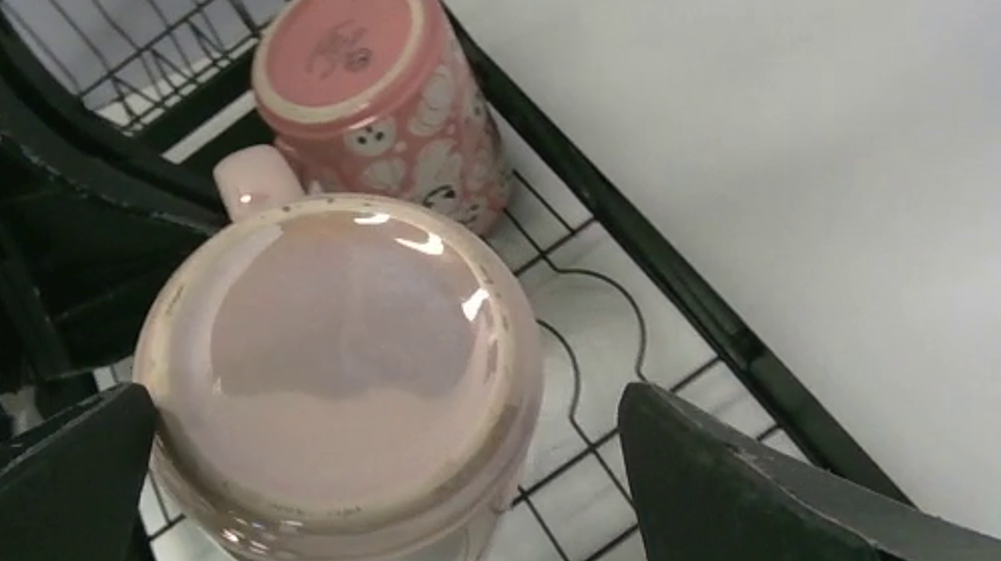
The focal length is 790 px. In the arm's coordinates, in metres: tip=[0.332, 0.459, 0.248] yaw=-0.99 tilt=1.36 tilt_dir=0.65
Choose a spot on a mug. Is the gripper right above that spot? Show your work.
Mug: at (340, 361)
Going straight down, the gripper lands at: (394, 408)
Offset right in the picture: about -0.011 m
Offset up in the picture: about 0.011 m
Picture right, in the arm's axes = (cos(yaw), sin(yaw)) = (cos(-0.99), sin(-0.99)) = (0.549, -0.836)
Picture up, in the arm's axes = (-sin(yaw), cos(yaw)) = (0.836, 0.549)
Move = offset right * picture right + offset up * picture up = -0.011 * (0.549, -0.836) + 0.011 * (0.836, 0.549) = (0.003, 0.015) m
New position = tip + move = (0.332, 0.459) + (0.003, 0.015) = (0.335, 0.474) m
Distance to move = sqrt(0.003^2 + 0.015^2) = 0.015 m
Lined up (within 0.02 m)? 0.015 < 0.02, so yes
